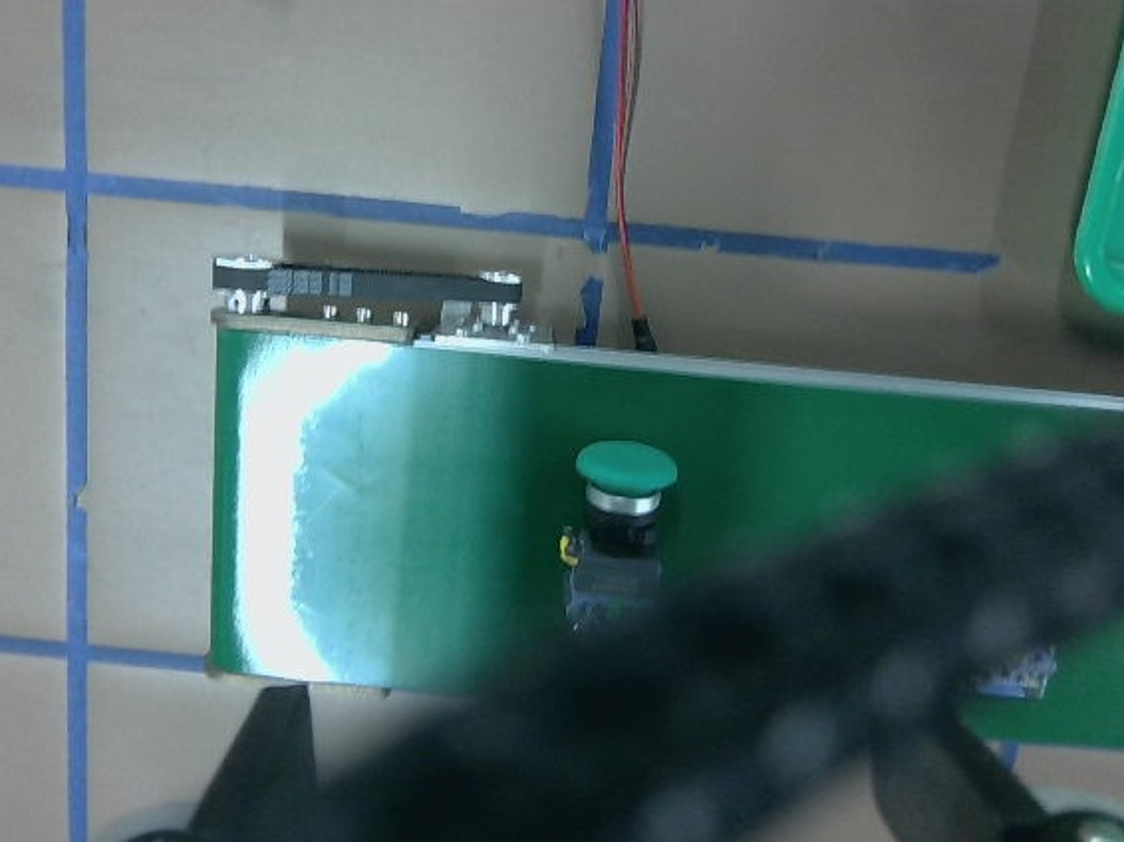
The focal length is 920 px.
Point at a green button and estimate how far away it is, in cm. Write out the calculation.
Position in the image: (628, 469)
Edges: (576, 469), (676, 469)
Apparent span = 676 - 576 = 100 px
Real span ≈ 3.9 cm
Distance = focal length × real span / apparent span = 920 × 3.9 / 100 = 35.9 cm
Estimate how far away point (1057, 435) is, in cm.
36.5
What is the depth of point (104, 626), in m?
0.469
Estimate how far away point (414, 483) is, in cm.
37.2
